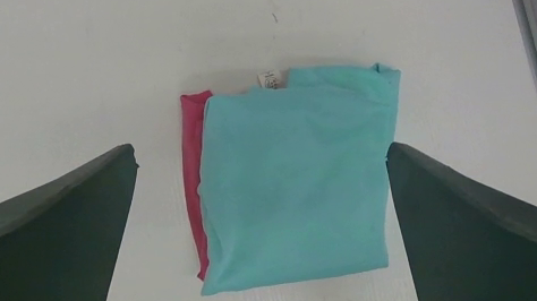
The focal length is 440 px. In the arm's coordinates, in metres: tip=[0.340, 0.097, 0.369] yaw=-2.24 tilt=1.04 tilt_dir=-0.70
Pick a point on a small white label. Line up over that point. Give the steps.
Small white label: at (271, 79)
Spot straight below the gripper: (251, 166)
Gap right in the image ≈ 0.023 m
Gap up in the image ≈ 0.100 m
Image right, in the arm's axes = (cos(yaw), sin(yaw)) = (cos(-2.24), sin(-2.24)) = (-0.620, -0.784)
Image up, in the arm's axes = (-sin(yaw), cos(yaw)) = (0.784, -0.620)
Move = gap right · image right + gap up · image up = 0.023 · (-0.620, -0.784) + 0.100 · (0.784, -0.620) = (0.064, -0.080) m
New position = tip + move = (0.340, 0.097) + (0.064, -0.080) = (0.404, 0.017) m
Distance to move = √(0.064² + (-0.080)²) = 0.102 m
Lined up already (within 0.02 m)? 0.102 ≥ 0.02, so no
